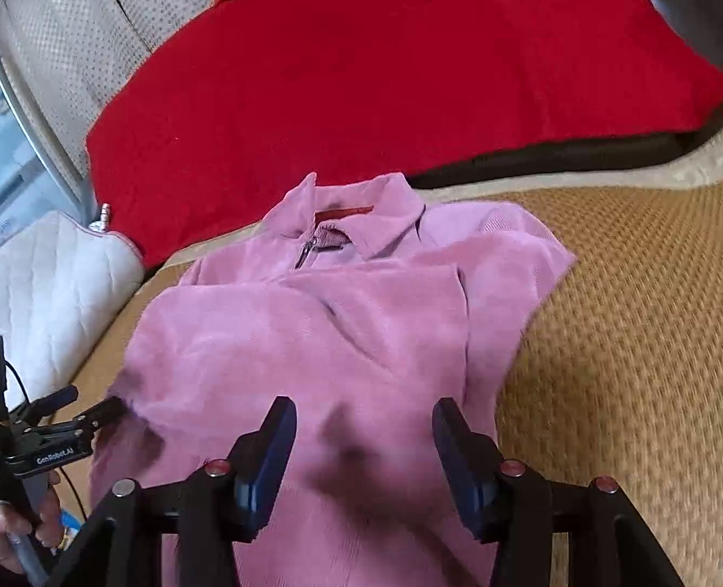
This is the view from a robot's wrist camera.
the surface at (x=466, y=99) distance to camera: 34 centimeters
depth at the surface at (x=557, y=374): 16 centimeters
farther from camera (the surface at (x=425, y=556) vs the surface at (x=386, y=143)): the surface at (x=386, y=143)
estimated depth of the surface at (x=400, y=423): 15 centimeters
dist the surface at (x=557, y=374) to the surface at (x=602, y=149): 29 centimeters
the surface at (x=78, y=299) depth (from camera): 50 centimeters
